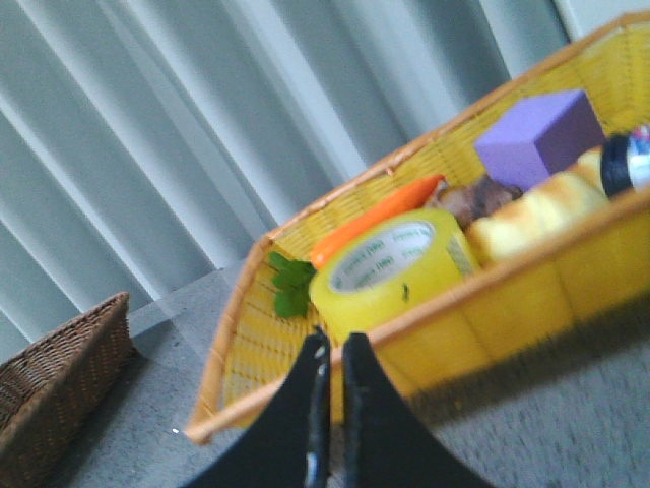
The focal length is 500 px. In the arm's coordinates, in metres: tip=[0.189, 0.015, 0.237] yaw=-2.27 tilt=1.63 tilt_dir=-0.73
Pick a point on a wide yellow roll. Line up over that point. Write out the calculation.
Wide yellow roll: at (346, 292)
Where the gripper would land: below the picture
Offset right in the picture ~ -0.023 m
Offset up in the picture ~ 0.187 m
Picture right, in the arm's axes = (cos(yaw), sin(yaw)) = (cos(-2.27), sin(-2.27)) = (-0.644, -0.765)
Picture up, in the arm's axes = (-sin(yaw), cos(yaw)) = (0.765, -0.644)
Move = offset right * picture right + offset up * picture up = -0.023 * (-0.644, -0.765) + 0.187 * (0.765, -0.644) = (0.158, -0.103) m
Goal = tip + move = (0.189, 0.015) + (0.158, -0.103) = (0.347, -0.088) m
Length of the move = sqrt(0.158**2 + (-0.103)**2) = 0.189 m
Lined up before the move (within 0.02 m)? 0.189 >= 0.02, so no
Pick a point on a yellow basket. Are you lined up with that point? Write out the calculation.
Yellow basket: at (526, 299)
Where the gripper would land: below the picture
Offset right in the picture ~ 0.060 m
Offset up in the picture ~ 0.106 m
Picture right, in the arm's axes = (cos(yaw), sin(yaw)) = (cos(-2.27), sin(-2.27)) = (-0.644, -0.765)
Picture up, in the arm's axes = (-sin(yaw), cos(yaw)) = (0.765, -0.644)
Move = offset right * picture right + offset up * picture up = 0.060 * (-0.644, -0.765) + 0.106 * (0.765, -0.644) = (0.042, -0.114) m
Goal = tip + move = (0.189, 0.015) + (0.042, -0.114) = (0.231, -0.099) m
Length of the move = sqrt(0.042**2 + (-0.114)**2) = 0.121 m
Lined up (within 0.02 m)? 0.121 >= 0.02, so no
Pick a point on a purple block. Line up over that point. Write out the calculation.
Purple block: at (542, 134)
Where the gripper would land: below the picture
Offset right in the picture ~ 0.141 m
Offset up in the picture ~ 0.243 m
Picture right, in the arm's axes = (cos(yaw), sin(yaw)) = (cos(-2.27), sin(-2.27)) = (-0.644, -0.765)
Picture up, in the arm's axes = (-sin(yaw), cos(yaw)) = (0.765, -0.644)
Move = offset right * picture right + offset up * picture up = 0.141 * (-0.644, -0.765) + 0.243 * (0.765, -0.644) = (0.095, -0.264) m
Goal = tip + move = (0.189, 0.015) + (0.095, -0.264) = (0.284, -0.249) m
Length of the move = sqrt(0.095**2 + (-0.264)**2) = 0.281 m
Lined up before the move (within 0.02 m)? 0.281 >= 0.02, so no
